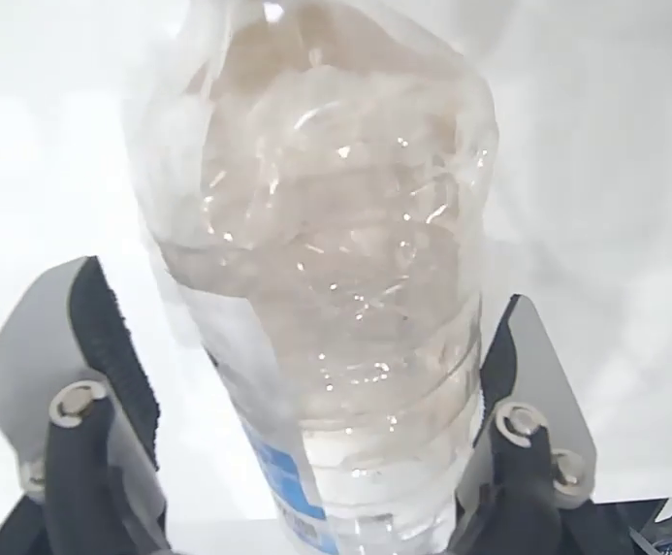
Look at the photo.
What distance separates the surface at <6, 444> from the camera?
191 millimetres.
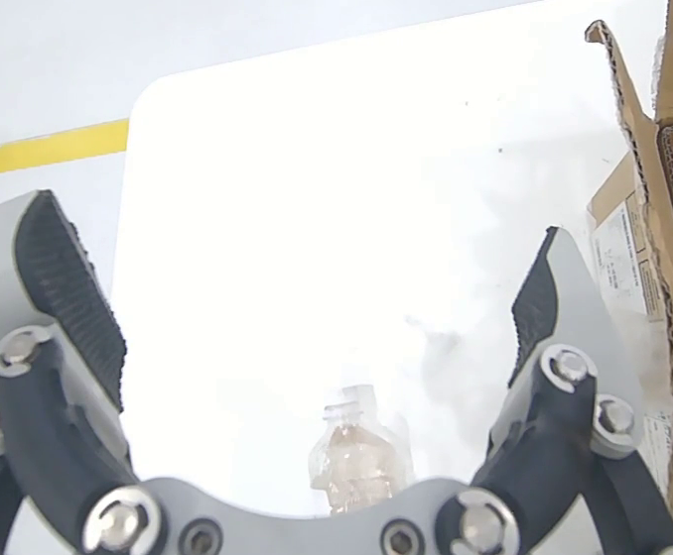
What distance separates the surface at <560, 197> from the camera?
390 millimetres.
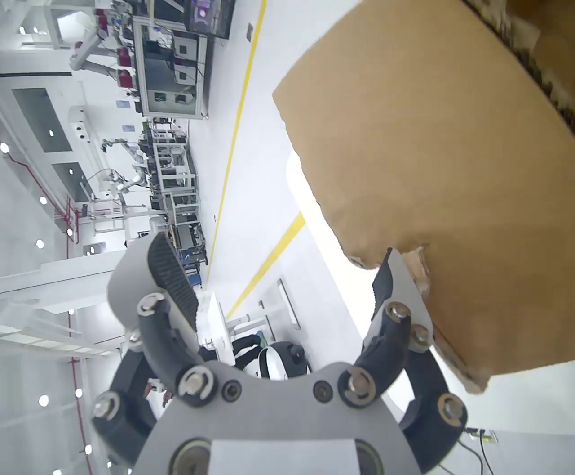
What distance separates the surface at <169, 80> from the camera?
2721 millimetres.
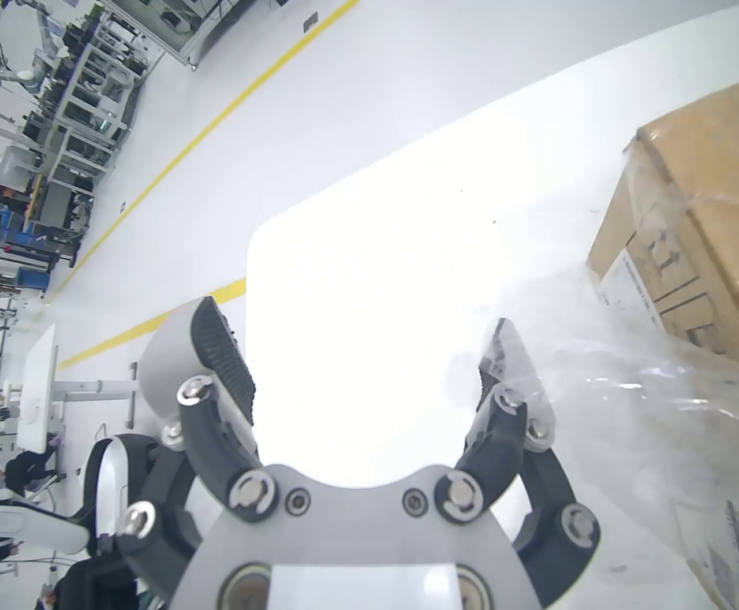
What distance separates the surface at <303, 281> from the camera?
406 millimetres.
